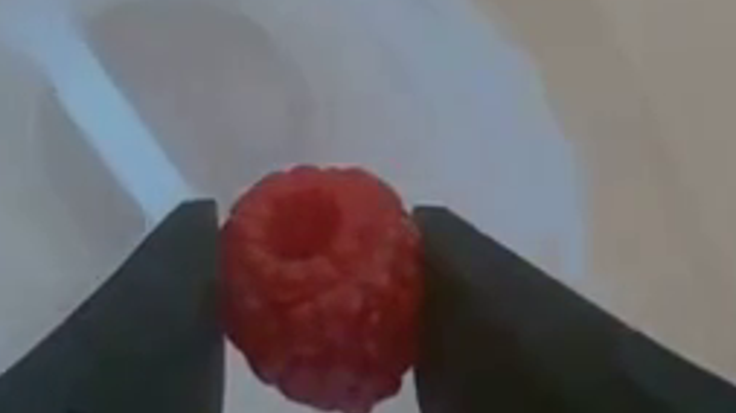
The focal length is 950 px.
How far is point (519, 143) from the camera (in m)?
0.22
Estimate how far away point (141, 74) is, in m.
0.21
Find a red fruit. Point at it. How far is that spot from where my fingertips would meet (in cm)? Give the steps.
Where the fingertips would meet: at (328, 263), depth ≈ 10.9 cm
Red fruit: at (318, 237), depth ≈ 9.4 cm
Forward = object depth − fingertip depth = 9.4 − 10.9 = -1.5 cm
Right of the fingertips ≈ -0.2 cm
Down from the fingertips ≈ -0.5 cm
Total distance = √(forward² + right² + down²) = √((-1.5)² + (-0.2)² + (-0.5)²) = 1.6 cm
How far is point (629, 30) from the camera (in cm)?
21.7
